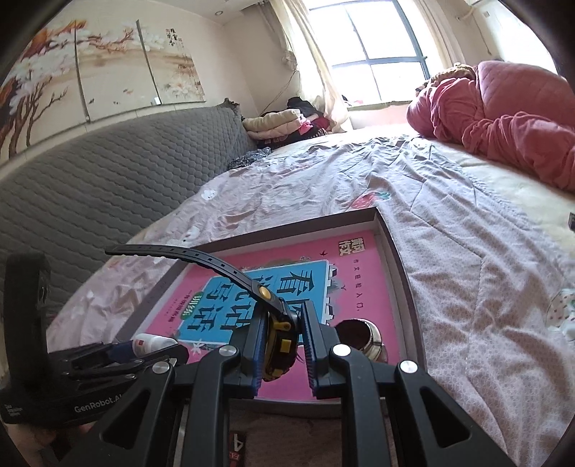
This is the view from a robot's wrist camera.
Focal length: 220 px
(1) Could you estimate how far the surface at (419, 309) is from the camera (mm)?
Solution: ~144 mm
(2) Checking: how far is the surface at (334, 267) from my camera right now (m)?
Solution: ~0.233 m
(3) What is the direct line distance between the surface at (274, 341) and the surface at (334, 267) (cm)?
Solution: ~14.4 cm
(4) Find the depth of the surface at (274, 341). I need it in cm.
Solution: ~10.4 cm
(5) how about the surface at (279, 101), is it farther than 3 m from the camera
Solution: Nope
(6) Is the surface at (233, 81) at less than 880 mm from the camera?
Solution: Nope
